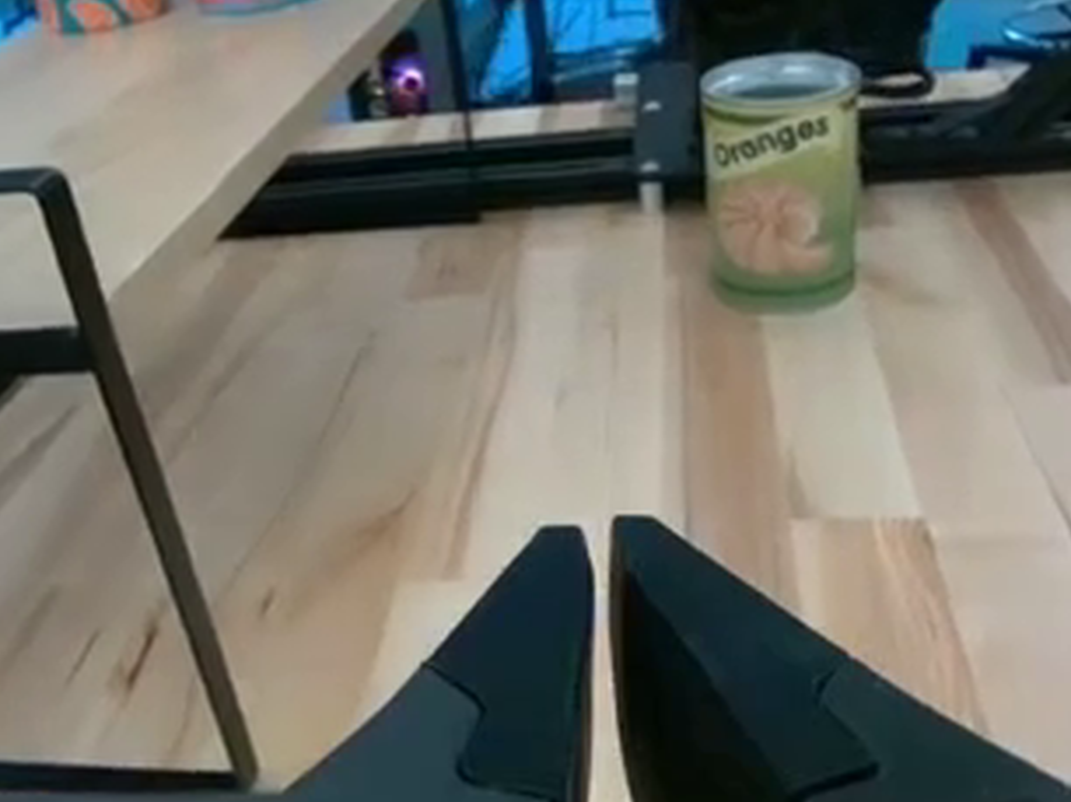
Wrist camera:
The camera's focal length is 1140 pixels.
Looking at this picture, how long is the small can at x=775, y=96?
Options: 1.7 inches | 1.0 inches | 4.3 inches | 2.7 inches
4.3 inches
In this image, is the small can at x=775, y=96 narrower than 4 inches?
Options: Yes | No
Yes
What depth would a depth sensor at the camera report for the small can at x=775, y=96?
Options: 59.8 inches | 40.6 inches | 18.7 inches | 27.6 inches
18.7 inches
